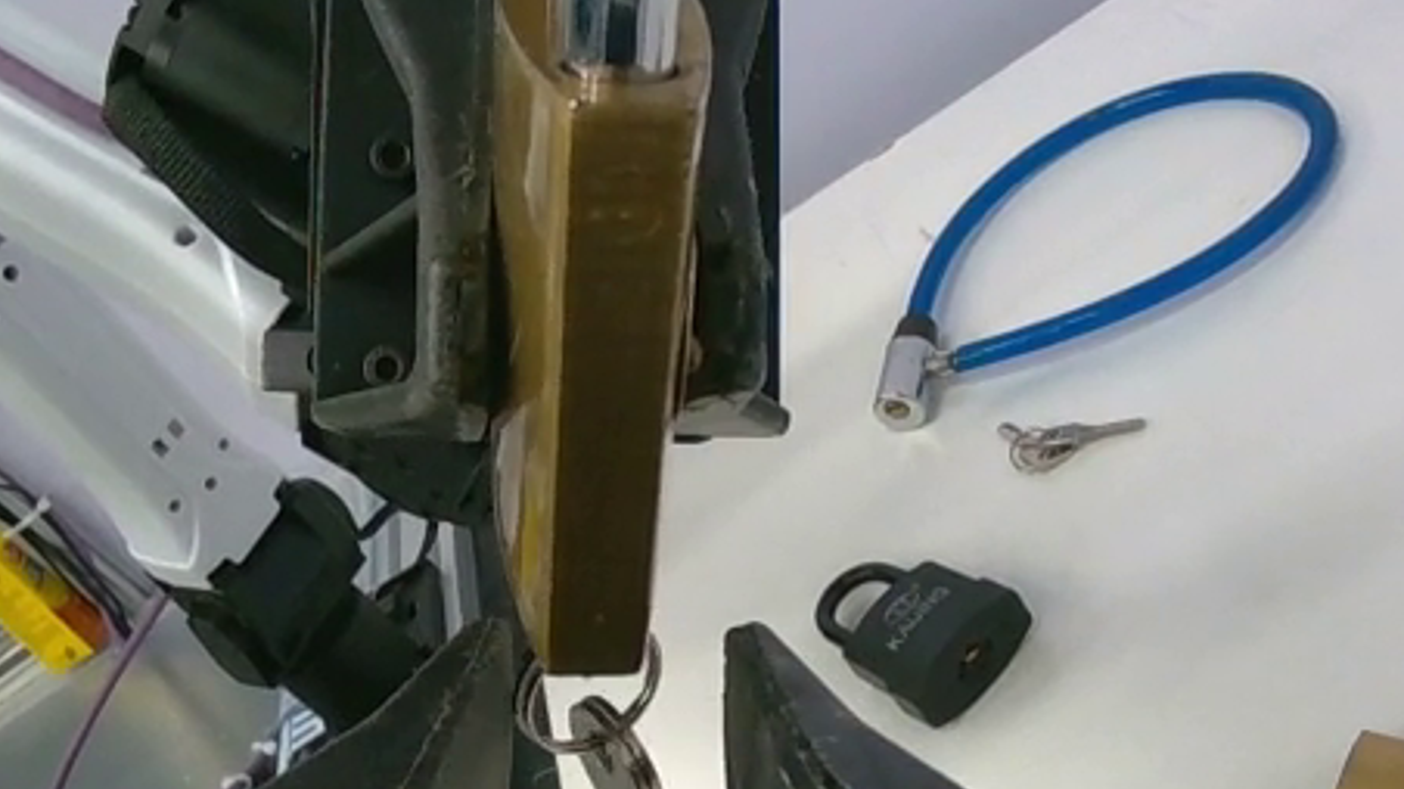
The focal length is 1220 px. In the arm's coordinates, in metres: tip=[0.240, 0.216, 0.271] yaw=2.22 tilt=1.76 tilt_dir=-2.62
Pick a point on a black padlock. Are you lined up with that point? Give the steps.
Black padlock: at (933, 644)
Spot straight below the gripper: below the picture
Error right in the picture ≈ -0.011 m
Error up in the picture ≈ 0.207 m
Picture right, in the arm's axes = (cos(yaw), sin(yaw)) = (cos(2.22), sin(2.22)) = (-0.605, 0.797)
Picture up, in the arm's axes = (-sin(yaw), cos(yaw)) = (-0.797, -0.605)
Move = error right * picture right + error up * picture up = -0.011 * (-0.605, 0.797) + 0.207 * (-0.797, -0.605) = (-0.158, -0.134) m
Target = tip + move = (0.240, 0.216) + (-0.158, -0.134) = (0.082, 0.082) m
Distance to move = sqrt((-0.158)^2 + (-0.134)^2) = 0.207 m
Lined up (within 0.02 m)? 0.207 >= 0.02, so no
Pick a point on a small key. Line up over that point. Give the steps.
Small key: at (1051, 448)
Spot straight below the gripper: below the picture
Error right in the picture ≈ 0.054 m
Error up in the picture ≈ 0.307 m
Picture right, in the arm's axes = (cos(yaw), sin(yaw)) = (cos(2.22), sin(2.22)) = (-0.605, 0.797)
Picture up, in the arm's axes = (-sin(yaw), cos(yaw)) = (-0.797, -0.605)
Move = error right * picture right + error up * picture up = 0.054 * (-0.605, 0.797) + 0.307 * (-0.797, -0.605) = (-0.277, -0.143) m
Target = tip + move = (0.240, 0.216) + (-0.277, -0.143) = (-0.037, 0.073) m
Distance to move = sqrt((-0.277)^2 + (-0.143)^2) = 0.312 m
Lined up before the move (within 0.02 m)? 0.312 >= 0.02, so no
